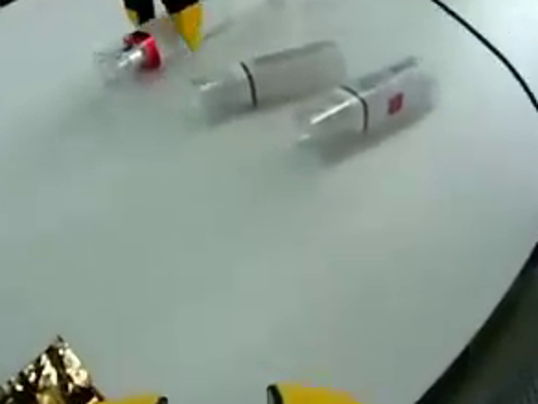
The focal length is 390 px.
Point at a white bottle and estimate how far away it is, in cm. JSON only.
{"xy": [284, 76], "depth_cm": 27.6}
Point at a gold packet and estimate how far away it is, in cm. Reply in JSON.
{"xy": [35, 403], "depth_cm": 16.6}
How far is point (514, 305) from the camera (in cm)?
15.4
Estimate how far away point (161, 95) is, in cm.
32.5
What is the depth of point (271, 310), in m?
0.182
